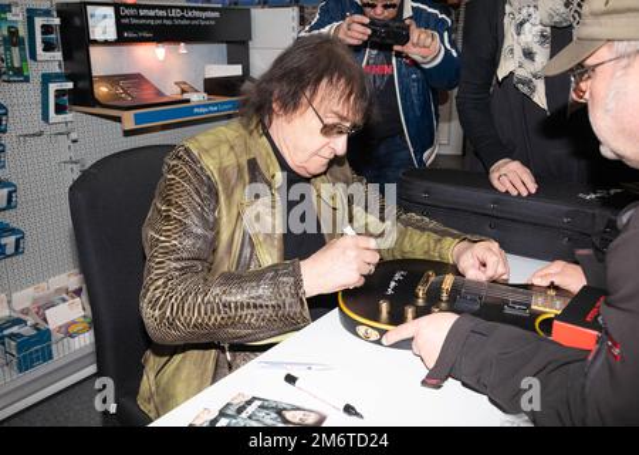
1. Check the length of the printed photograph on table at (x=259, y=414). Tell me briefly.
Roughly 0.7 ft at its longest.
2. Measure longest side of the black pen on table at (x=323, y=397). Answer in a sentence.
I'd say 0.5 ft.
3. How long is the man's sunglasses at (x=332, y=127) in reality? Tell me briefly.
Somewhere around 0.5 ft.
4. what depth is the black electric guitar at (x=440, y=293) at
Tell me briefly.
Looks like 6.0 ft.
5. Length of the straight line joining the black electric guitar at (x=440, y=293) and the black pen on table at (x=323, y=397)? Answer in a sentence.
My estimate is 1.3 ft.
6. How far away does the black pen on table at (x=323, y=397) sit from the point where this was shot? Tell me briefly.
Looks like 5.1 ft.
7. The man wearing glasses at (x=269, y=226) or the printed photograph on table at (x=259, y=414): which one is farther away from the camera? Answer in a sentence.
The man wearing glasses is further away.
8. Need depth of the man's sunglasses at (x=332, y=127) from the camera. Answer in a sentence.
Its depth is about 6.3 ft.
